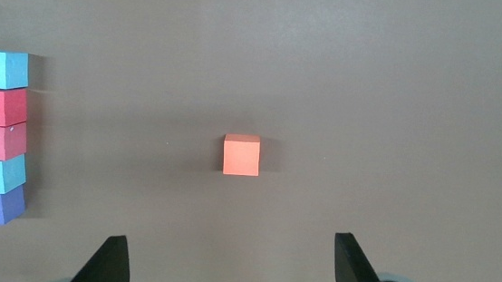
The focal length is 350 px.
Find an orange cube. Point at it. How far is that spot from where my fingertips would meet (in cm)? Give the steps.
Where the fingertips would meet: at (231, 240), depth ≈ 16.4 cm
Orange cube: at (242, 156), depth ≈ 60.6 cm
Forward = object depth - fingertip depth = 60.6 - 16.4 = 44.2 cm
Right of the fingertips ≈ -1.1 cm
Down from the fingertips ≈ 1.5 cm
Total distance = sqrt(forward^2 + right^2 + down^2) = sqrt(44.2^2 + (-1.1)^2 + 1.5^2) = 44.2 cm
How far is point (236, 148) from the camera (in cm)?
60.4
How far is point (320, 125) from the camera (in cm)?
65.8
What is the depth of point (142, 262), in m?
0.697
